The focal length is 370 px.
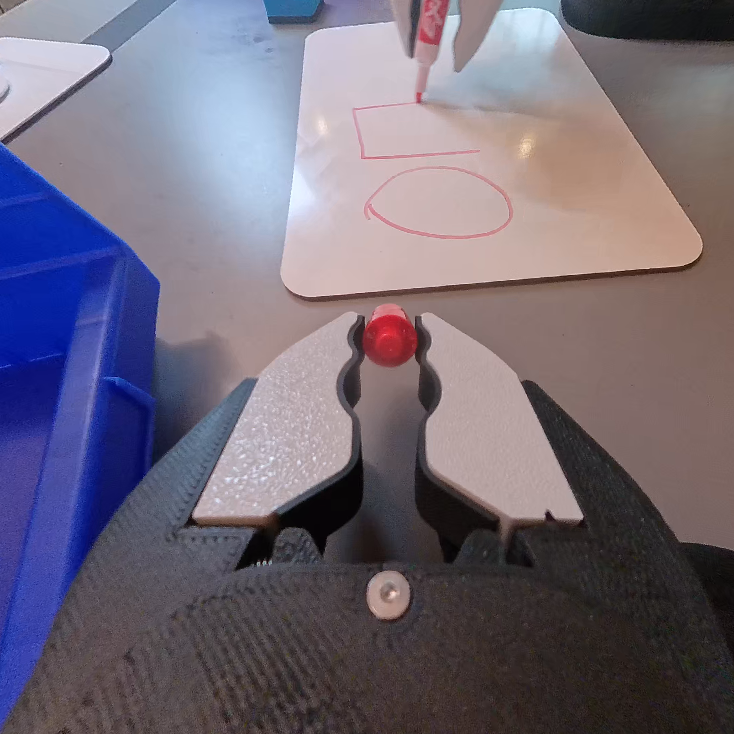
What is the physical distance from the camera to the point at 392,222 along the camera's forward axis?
0.217 metres

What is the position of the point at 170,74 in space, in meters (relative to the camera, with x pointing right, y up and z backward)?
(-0.175, 0.265, -0.327)

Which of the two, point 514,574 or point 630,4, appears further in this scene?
point 630,4

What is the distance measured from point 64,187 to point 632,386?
1.223ft

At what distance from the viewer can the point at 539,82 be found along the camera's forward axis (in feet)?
0.878

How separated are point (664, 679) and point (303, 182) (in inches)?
10.51

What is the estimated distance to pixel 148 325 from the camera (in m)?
0.161

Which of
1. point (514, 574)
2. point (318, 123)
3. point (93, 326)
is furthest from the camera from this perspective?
point (318, 123)

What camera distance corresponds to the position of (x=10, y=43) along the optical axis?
37.6 cm

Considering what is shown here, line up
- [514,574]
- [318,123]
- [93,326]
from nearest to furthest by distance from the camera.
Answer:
[514,574] → [93,326] → [318,123]

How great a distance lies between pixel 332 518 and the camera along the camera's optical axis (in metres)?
0.075

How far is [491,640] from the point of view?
1.86 inches

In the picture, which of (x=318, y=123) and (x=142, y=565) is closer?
(x=142, y=565)

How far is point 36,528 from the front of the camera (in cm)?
11.2

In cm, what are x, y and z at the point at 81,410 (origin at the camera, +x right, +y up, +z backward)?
(-9.1, -1.3, -12.6)

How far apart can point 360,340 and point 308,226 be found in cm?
13.3

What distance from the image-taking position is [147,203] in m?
0.249

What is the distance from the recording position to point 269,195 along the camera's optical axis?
0.240 m

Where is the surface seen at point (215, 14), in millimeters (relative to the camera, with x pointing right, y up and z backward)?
(-160, 377, -378)

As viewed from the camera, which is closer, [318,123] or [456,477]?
[456,477]

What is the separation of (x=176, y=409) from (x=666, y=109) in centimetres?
37.3

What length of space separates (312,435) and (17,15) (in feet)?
2.168
